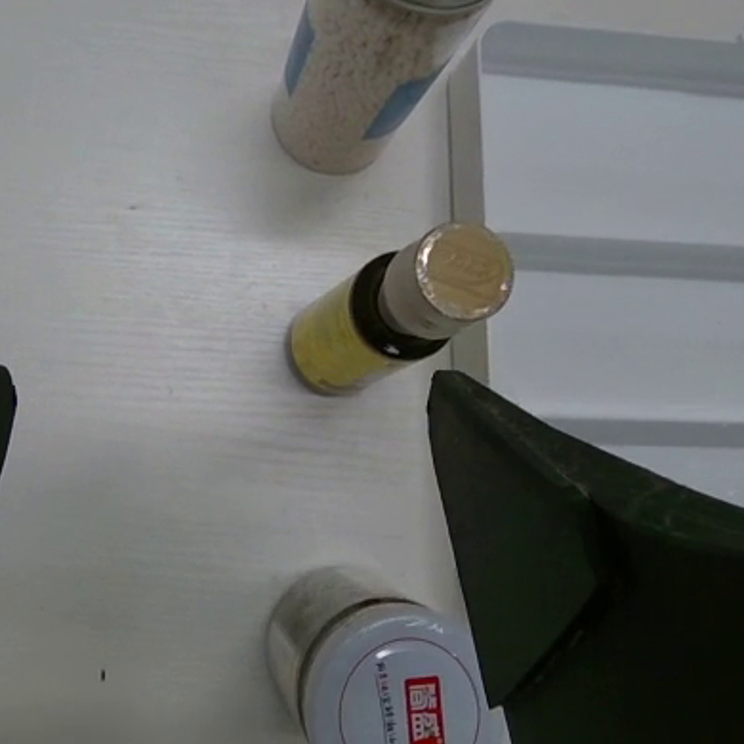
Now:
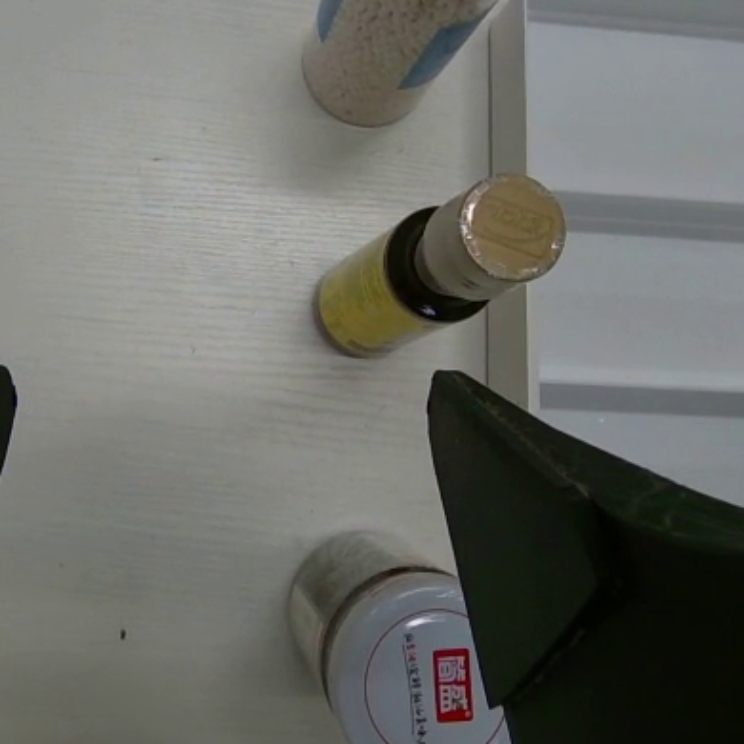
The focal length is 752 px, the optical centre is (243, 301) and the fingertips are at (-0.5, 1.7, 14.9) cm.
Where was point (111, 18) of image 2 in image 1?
[89, 72]
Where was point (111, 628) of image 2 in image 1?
[91, 669]
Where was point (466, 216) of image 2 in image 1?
[421, 261]
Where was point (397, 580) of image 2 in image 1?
[369, 611]
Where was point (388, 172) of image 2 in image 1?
[355, 217]
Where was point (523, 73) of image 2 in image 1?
[479, 124]
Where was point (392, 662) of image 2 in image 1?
[365, 692]
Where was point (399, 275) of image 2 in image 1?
[364, 316]
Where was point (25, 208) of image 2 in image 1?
[6, 255]
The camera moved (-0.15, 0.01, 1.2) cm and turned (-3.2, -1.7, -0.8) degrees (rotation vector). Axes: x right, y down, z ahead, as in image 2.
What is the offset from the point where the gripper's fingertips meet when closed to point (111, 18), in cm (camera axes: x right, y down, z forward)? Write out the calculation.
In image 1: (89, 72)
Lens distortion: small
Corrected for the turn = (89, 72) rotated by (3.2, 1.7, 0.8) degrees = (113, 25)
Disparity in y = 25 - 18 = 7 px, too small to triangulate
Depth ~ 34.0 cm
Right of the camera = (x - centre x) * depth / focal length = (111 - 243) * 34.0 / 752 = -6.0 cm
Down from the camera = (y - centre y) * depth / focal length = (18 - 301) * 34.0 / 752 = -12.8 cm
Offset = (right, down, depth) - fingertips = (-6.0, -12.8, 34.0) - (-0.5, 1.7, 14.9) = (-5.5, -14.5, 19.1) cm
If I closed now, would that point be between the fingertips? no
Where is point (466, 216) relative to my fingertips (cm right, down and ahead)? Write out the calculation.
In image 1: (421, 261)
Lens distortion: small
Corrected for the turn = (421, 261) rotated by (3.2, 1.7, 0.8) degrees = (446, 221)
Disparity in x = 446 - 466 = -20 px
Pixels from centre = 446 - 243 = 203 px
Depth = (focal length * move right - pixels from centre * move ahead) / disparity = (752 * (-0.15) - 203 * 1.2) / (-20) = (-112.8 - 243.6) / (-20) = -356.4 / (-20) = 17.8 cm
Right of the camera = (x - centre x) * depth / focal length = (466 - 243) * 17.8 / 752 = 5.3 cm
Down from the camera = (y - centre y) * depth / focal length = (216 - 301) * 17.8 / 752 = -2.0 cm
Offset = (right, down, depth) - fingertips = (5.3, -2.0, 17.8) - (-0.5, 1.7, 14.9) = (5.8, -3.7, 2.9) cm
If I closed now, would that point be between the fingertips? no
